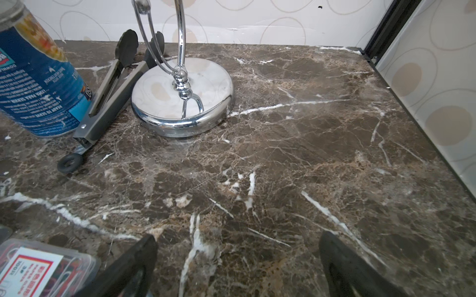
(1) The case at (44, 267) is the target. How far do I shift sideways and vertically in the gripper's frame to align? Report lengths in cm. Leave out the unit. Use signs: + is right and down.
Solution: [-13.8, 3.6]
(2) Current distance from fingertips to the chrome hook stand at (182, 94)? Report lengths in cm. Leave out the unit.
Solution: 19.2
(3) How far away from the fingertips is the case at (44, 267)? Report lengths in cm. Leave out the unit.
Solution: 14.3
